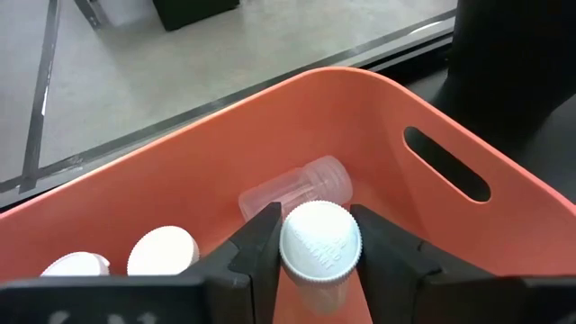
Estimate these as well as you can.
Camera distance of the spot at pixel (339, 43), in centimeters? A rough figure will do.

176 centimeters.

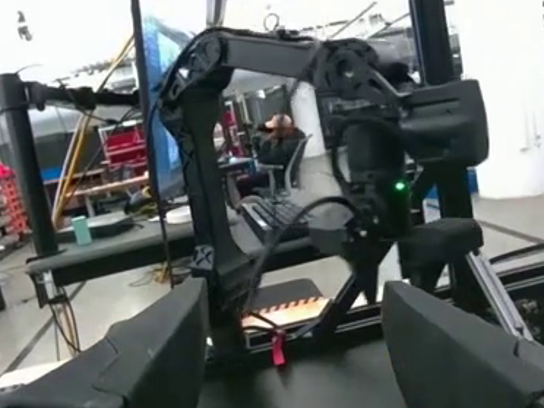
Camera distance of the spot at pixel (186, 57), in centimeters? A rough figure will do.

57 centimeters.

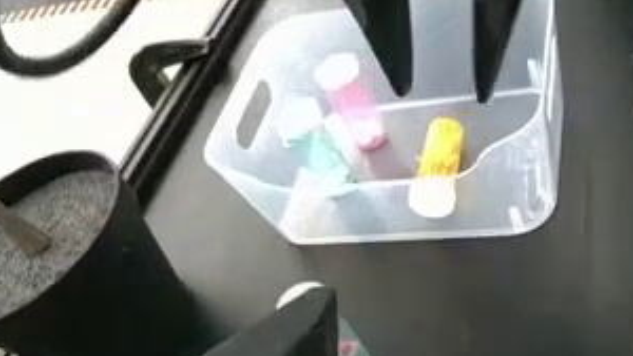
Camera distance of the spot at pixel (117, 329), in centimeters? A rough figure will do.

39 centimeters.

